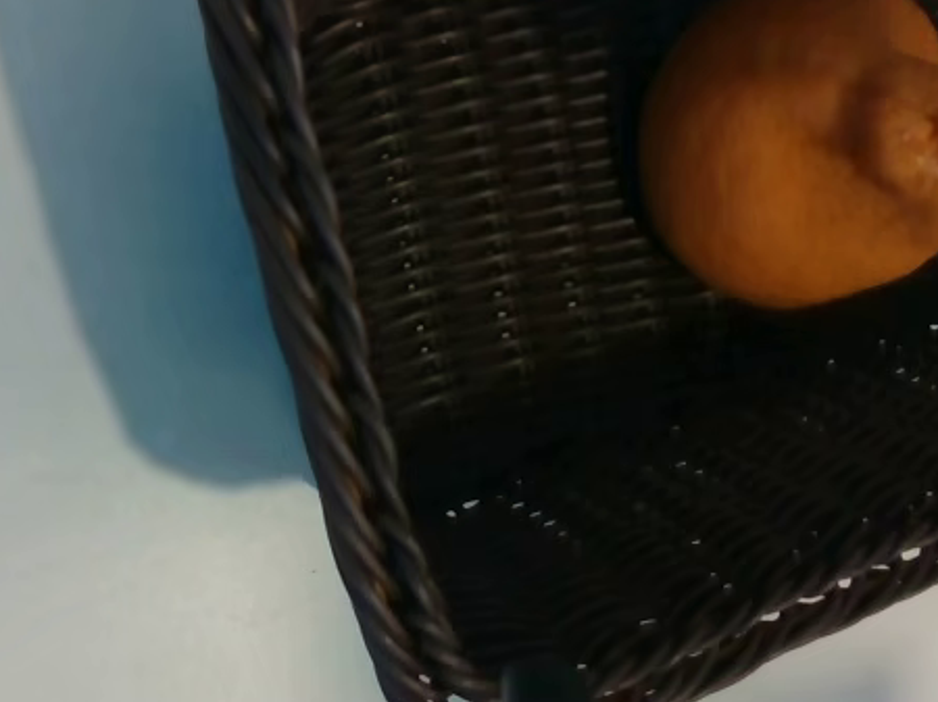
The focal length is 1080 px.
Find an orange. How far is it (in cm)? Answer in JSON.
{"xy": [813, 136], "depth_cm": 27.4}
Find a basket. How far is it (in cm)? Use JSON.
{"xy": [309, 315], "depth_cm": 21.0}
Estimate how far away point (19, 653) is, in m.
0.303
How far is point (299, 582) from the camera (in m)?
0.333
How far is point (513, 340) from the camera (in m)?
0.319
